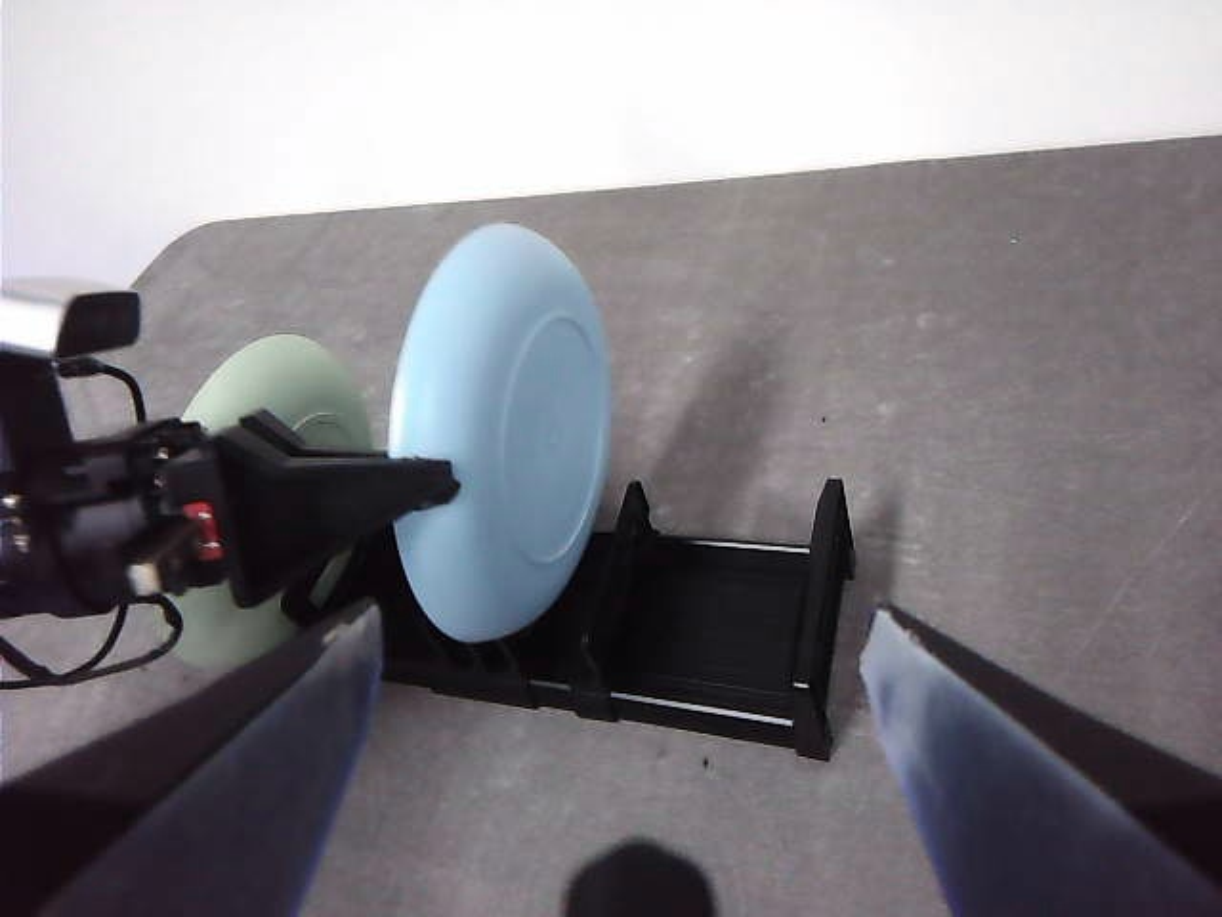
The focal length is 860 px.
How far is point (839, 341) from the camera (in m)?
0.620
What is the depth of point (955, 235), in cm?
65.5
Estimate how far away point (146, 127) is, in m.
0.944
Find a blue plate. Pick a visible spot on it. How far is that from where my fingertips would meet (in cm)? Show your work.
Where the fingertips would meet: pixel (625, 621), depth ≈ 13.4 cm
Blue plate: pixel (506, 459), depth ≈ 37.9 cm
Forward = object depth - fingertip depth = 37.9 - 13.4 = 24.5 cm
Right of the fingertips ≈ -5.2 cm
Down from the fingertips ≈ -2.4 cm
Total distance = √(forward² + right² + down²) = √(24.5² + (-5.2)² + (-2.4)²) = 25.2 cm
